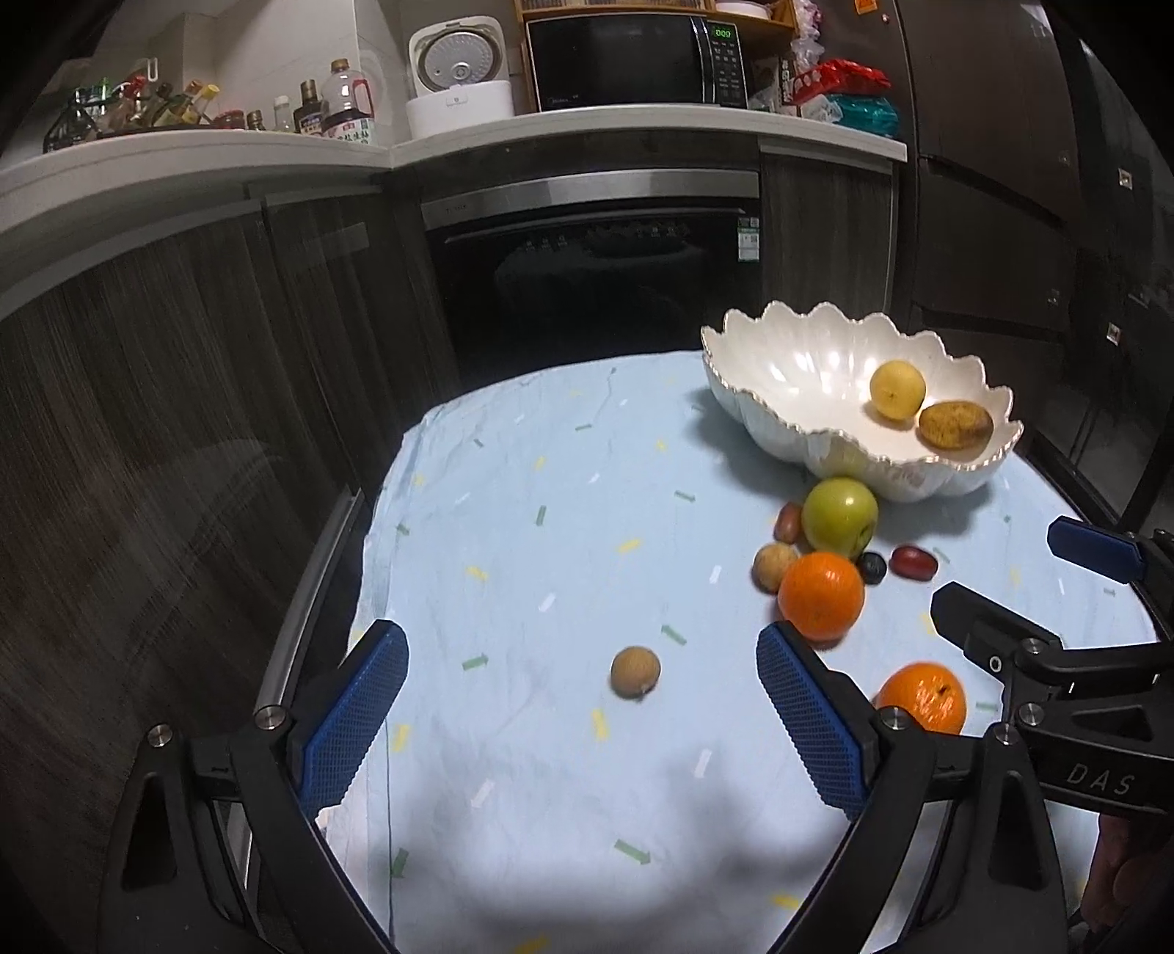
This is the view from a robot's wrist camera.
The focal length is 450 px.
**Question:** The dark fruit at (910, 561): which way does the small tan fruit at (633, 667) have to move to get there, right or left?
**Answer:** right

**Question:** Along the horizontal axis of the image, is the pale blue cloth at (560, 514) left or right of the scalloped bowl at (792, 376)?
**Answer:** left

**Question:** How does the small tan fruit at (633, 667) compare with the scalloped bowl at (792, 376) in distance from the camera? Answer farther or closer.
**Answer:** closer

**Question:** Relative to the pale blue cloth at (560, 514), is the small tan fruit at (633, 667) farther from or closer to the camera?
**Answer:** closer

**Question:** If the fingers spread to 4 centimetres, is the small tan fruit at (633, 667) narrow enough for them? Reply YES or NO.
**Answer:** YES

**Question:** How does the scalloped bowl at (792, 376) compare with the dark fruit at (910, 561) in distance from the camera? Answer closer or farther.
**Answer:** farther

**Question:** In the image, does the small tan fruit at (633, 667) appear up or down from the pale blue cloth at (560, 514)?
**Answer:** down

